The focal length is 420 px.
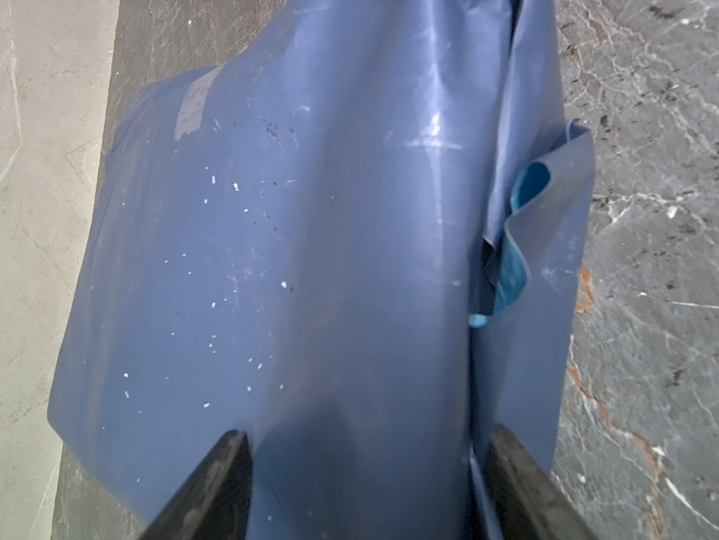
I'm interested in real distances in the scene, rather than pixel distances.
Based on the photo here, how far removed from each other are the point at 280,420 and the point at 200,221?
2.72 inches

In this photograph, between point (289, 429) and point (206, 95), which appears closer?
point (289, 429)

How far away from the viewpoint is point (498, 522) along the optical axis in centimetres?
8.4

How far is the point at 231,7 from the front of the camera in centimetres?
28.3

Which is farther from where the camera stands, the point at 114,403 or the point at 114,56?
the point at 114,56

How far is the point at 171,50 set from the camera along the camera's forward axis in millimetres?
335

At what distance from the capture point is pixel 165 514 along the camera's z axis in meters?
0.074

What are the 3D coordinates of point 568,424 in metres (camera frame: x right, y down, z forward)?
(0.061, 0.042, 0.126)

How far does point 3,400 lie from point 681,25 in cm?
51.1

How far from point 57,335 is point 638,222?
477 millimetres

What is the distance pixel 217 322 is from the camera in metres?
0.116

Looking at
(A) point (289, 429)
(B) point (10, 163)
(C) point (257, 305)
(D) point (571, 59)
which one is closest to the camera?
(A) point (289, 429)

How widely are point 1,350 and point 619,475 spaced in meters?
0.467

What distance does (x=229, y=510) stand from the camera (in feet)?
0.283

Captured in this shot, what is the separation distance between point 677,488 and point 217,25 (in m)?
0.341

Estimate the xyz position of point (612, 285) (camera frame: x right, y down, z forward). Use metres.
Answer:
(0.074, 0.004, 0.122)

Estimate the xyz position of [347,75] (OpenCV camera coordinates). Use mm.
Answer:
(-3, -43, 94)

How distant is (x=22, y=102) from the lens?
1.348ft

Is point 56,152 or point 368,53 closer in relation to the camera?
point 368,53

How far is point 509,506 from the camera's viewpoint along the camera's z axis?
0.081 meters

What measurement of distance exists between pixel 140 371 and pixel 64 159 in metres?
0.406

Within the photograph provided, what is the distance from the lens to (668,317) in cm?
11.3

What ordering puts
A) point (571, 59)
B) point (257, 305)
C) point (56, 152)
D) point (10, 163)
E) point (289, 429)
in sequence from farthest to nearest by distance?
1. point (56, 152)
2. point (10, 163)
3. point (571, 59)
4. point (257, 305)
5. point (289, 429)
